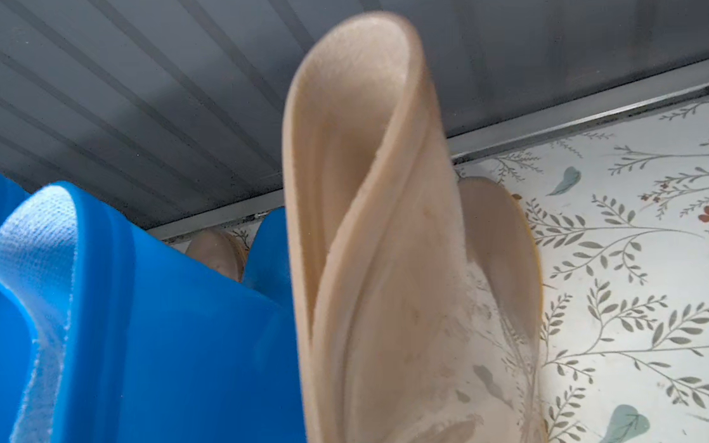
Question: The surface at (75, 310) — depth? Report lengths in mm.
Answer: ~104mm.

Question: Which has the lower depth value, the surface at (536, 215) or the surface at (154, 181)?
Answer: The surface at (536, 215).

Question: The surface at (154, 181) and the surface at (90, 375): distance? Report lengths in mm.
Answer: ~434mm.

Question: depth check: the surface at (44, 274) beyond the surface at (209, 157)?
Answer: No.

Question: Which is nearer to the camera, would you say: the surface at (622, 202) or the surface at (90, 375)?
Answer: The surface at (90, 375).

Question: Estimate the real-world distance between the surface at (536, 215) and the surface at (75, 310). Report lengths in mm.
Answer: ~316mm.

